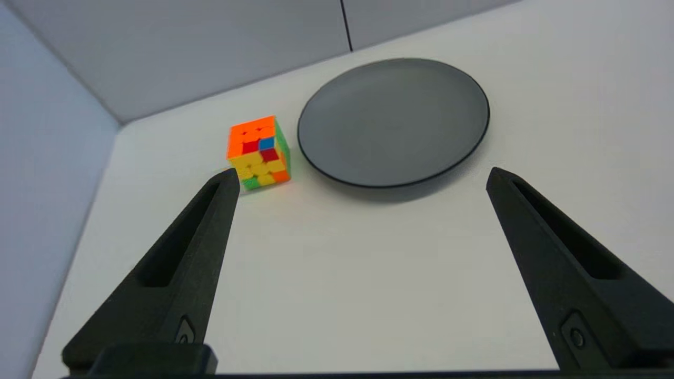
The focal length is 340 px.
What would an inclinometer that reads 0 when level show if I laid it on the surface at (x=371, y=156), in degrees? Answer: 3°
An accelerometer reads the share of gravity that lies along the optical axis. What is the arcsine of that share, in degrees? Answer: 49°
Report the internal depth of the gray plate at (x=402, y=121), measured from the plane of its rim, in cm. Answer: 1.4cm
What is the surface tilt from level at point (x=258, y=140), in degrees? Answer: 1°
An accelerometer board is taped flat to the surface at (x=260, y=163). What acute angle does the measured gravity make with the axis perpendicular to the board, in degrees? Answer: 90°
